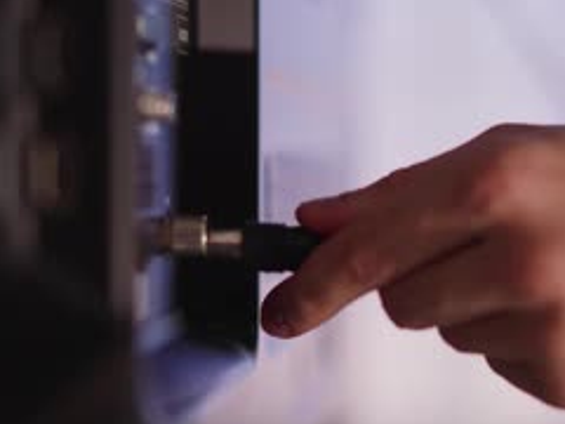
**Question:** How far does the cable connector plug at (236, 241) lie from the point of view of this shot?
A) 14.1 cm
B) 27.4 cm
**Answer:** B)

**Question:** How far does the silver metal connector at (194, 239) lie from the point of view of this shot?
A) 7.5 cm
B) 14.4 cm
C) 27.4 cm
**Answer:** C)

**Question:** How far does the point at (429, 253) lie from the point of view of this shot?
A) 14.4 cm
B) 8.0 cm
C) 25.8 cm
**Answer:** C)

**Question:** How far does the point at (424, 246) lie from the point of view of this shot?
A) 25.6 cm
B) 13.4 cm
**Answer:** A)

